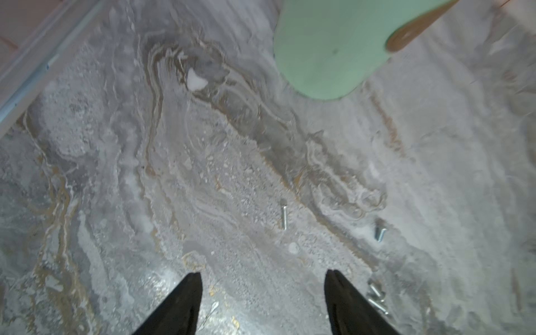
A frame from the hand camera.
Estimate the left/right move needed to align the gripper with the pale green cup at (334, 49). (in mm) Reply in plain English. 50 mm to the right to line up with the pale green cup at (334, 49).
what's the forward distance to the pale green cup at (334, 49) from the fingertips along the gripper's pointing direction
(in mm) Tell me briefly. I'd say 94 mm.
